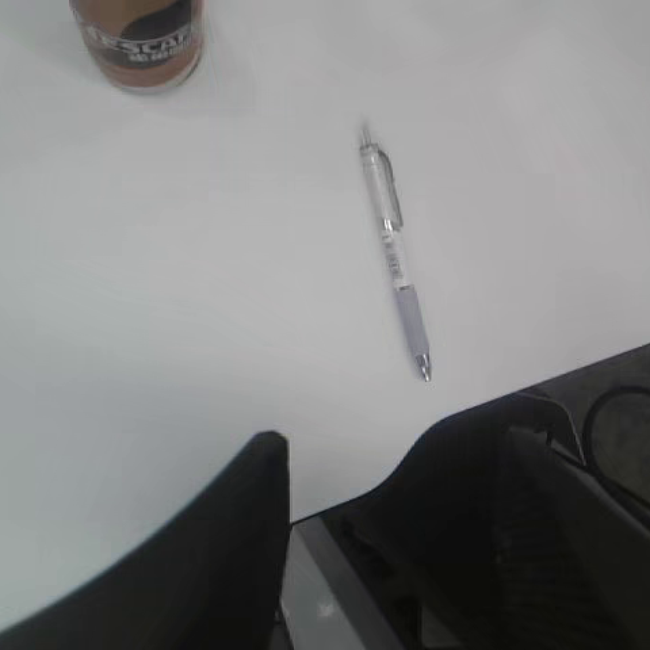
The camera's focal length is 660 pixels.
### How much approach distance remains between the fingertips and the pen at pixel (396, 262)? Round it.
About 26 cm, forward only.

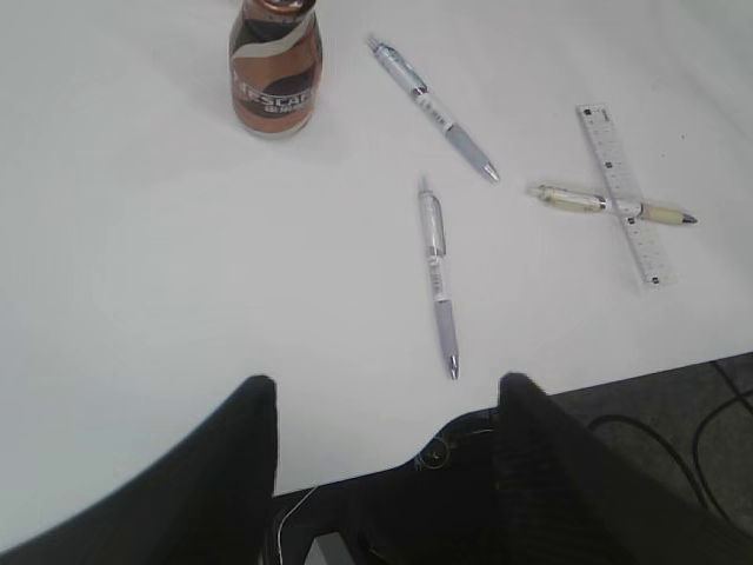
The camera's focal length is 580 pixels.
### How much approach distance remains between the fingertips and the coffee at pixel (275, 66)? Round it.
About 25 cm, forward only.

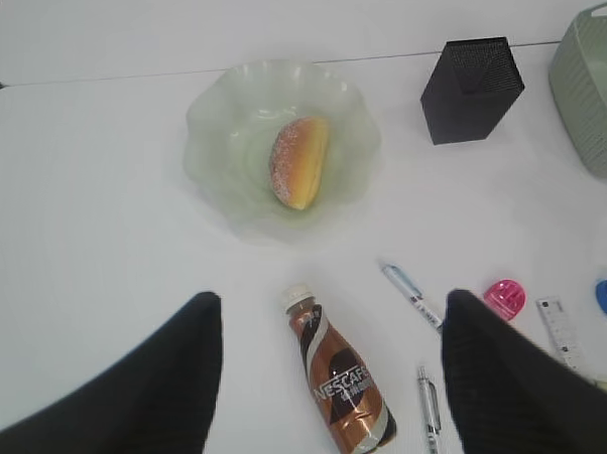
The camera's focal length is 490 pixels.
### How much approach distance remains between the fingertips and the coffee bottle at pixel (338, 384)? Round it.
About 26 cm, forward only.

